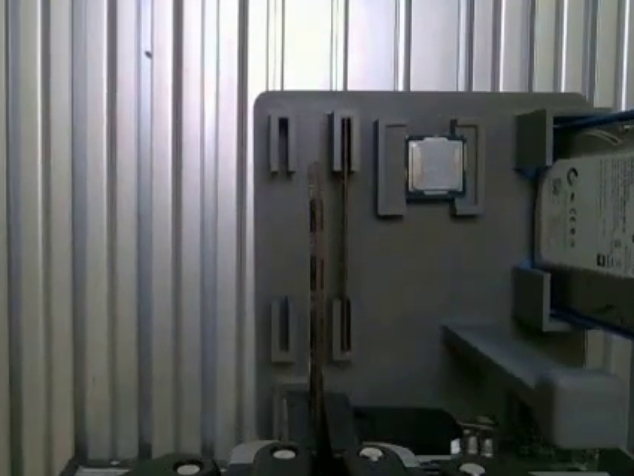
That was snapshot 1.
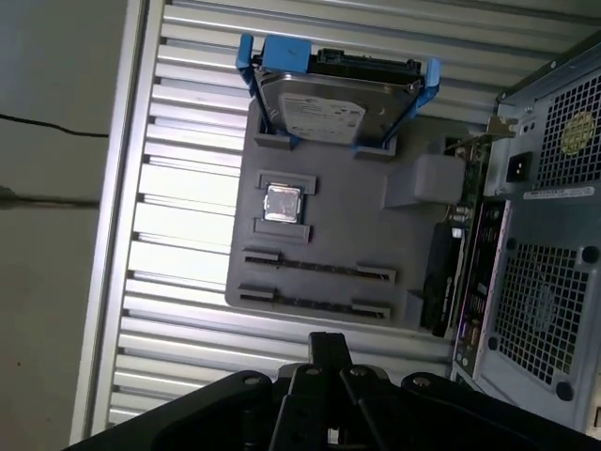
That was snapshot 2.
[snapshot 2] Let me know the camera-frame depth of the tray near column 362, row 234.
0.361 meters
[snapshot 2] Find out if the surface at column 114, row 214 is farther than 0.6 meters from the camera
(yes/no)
No
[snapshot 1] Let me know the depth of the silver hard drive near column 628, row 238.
0.283 meters
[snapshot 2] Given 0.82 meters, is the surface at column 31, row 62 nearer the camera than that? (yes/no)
No
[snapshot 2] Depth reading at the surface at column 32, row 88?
1.205 meters
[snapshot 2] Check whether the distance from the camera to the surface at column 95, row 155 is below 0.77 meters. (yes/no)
No
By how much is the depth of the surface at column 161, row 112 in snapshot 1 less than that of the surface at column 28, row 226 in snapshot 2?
0.863 meters
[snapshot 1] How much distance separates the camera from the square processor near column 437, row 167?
0.351 meters
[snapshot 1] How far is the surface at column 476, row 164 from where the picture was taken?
0.356 meters
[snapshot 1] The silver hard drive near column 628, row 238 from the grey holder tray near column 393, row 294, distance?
0.133 meters
